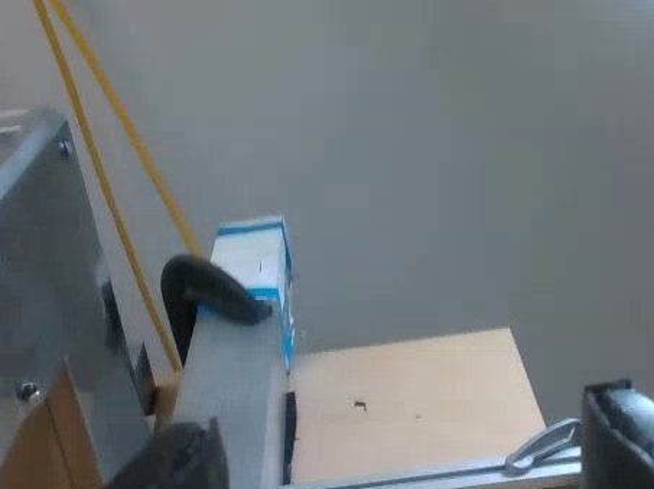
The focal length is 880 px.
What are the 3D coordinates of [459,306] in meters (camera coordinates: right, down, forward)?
(0.220, 0.103, 1.450)

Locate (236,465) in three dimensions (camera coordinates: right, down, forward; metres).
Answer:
(-0.064, 0.157, 0.629)

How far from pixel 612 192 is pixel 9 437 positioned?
112.6cm

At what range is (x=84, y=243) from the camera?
0.589 meters

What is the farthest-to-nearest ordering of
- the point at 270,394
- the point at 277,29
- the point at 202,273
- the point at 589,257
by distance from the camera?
the point at 589,257, the point at 277,29, the point at 202,273, the point at 270,394

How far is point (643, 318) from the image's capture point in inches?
56.79

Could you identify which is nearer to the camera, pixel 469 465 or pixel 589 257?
pixel 469 465

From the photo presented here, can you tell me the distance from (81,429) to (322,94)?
0.870m

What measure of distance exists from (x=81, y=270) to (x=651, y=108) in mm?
1006

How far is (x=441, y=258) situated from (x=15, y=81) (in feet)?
2.263

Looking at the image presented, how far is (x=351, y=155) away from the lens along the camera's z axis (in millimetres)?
1360

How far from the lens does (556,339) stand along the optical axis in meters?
1.465

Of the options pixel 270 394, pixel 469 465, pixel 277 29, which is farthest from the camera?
pixel 277 29

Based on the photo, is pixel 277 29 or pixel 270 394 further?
pixel 277 29

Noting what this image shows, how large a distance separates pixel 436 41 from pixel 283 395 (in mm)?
680

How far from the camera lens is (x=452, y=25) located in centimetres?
127.8

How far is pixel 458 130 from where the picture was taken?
1.339m

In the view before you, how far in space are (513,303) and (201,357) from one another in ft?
2.588

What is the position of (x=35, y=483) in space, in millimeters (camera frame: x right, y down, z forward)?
(-173, 143, 539)

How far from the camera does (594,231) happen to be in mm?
1391

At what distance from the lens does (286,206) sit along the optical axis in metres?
1.395

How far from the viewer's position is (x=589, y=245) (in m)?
1.400

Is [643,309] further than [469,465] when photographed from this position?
Yes
